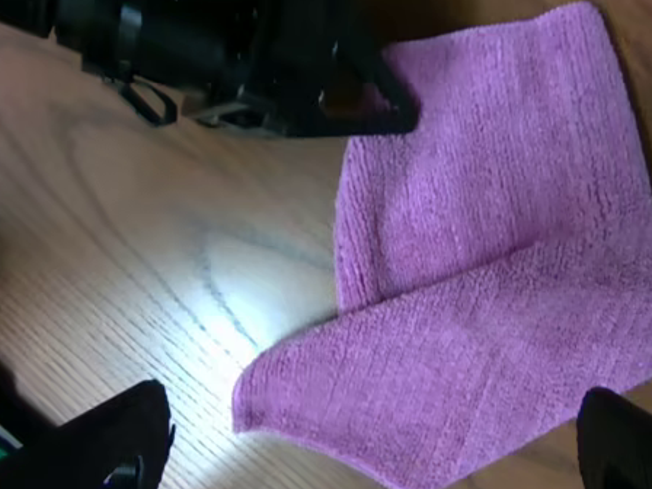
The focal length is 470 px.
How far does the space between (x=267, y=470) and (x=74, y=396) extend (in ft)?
0.443

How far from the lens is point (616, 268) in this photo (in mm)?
239

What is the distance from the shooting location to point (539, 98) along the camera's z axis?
0.240 m

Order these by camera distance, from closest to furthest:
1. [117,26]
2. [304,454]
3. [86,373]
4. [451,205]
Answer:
[117,26] < [451,205] < [304,454] < [86,373]

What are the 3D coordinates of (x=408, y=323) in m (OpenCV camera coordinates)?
(0.045, 0.043, 0.253)

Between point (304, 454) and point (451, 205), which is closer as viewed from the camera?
point (451, 205)

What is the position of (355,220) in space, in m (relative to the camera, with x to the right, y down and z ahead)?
(0.017, -0.013, 0.261)

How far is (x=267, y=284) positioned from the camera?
0.934ft

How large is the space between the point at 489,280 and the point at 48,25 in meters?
0.218

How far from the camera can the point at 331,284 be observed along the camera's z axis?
0.276 metres

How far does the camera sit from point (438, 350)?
9.95 inches

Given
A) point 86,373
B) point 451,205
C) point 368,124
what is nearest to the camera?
point 368,124

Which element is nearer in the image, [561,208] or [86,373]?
[561,208]

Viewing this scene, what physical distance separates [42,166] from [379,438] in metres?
0.268

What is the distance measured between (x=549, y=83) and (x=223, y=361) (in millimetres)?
244

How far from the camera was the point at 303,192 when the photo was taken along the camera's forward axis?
0.278 meters

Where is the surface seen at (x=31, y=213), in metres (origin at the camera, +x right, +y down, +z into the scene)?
(-0.188, -0.020, 0.320)

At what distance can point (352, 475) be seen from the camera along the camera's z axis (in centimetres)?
27.7

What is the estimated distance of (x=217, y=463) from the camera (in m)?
0.296

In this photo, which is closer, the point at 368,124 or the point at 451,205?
the point at 368,124

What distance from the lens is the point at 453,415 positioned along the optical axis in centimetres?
25.3

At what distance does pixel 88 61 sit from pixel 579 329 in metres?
0.256

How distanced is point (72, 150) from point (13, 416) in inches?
6.97
